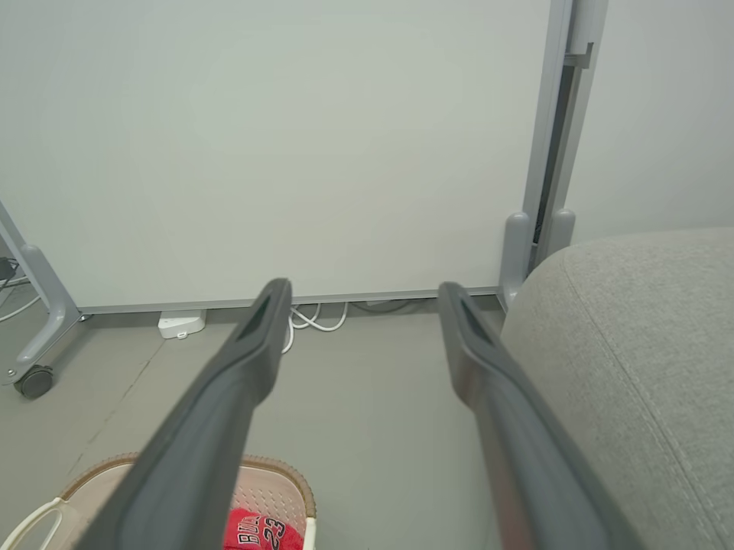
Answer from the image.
### Find the basket and give the pixel. If it isn't there, say 'unknown'.
271,492

### Work out which of the point at 397,228 and the red clothing is closer to the camera. If it isn't there, say 'unknown'.
red clothing

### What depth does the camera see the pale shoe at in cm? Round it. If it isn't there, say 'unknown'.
unknown

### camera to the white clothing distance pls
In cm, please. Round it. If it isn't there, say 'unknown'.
unknown

